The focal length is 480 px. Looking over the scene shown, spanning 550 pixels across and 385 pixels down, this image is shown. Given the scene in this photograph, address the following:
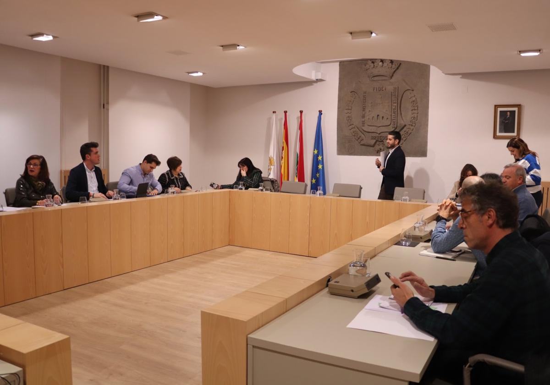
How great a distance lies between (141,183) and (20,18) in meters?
2.41

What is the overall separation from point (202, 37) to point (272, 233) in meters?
2.84

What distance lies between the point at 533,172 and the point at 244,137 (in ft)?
20.6

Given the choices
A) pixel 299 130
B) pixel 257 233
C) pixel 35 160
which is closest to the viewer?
pixel 35 160

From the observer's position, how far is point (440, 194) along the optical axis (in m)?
8.98

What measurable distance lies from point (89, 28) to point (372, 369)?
5.46 meters

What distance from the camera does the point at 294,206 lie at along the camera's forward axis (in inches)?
265

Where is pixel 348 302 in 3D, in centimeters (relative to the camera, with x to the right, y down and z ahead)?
(35, 53, 229)

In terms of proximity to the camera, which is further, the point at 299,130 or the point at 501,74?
the point at 299,130

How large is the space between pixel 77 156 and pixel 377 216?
5406 millimetres

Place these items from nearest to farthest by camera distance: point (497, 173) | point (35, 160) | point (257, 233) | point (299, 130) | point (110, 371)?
point (110, 371)
point (35, 160)
point (257, 233)
point (497, 173)
point (299, 130)

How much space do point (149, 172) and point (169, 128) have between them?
11.7 ft

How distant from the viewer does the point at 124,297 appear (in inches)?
187

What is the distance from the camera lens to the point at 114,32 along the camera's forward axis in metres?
5.85

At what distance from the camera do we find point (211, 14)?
5.02 metres

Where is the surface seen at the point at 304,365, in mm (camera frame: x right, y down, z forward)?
(108, 632, 1743)

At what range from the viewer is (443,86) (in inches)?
344

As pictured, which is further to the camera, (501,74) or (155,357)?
(501,74)

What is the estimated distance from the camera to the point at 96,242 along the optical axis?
5.19m

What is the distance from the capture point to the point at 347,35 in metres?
5.87

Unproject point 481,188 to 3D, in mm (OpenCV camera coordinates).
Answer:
(839, -18, 1947)

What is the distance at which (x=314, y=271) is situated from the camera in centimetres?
265

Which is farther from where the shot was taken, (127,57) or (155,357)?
(127,57)
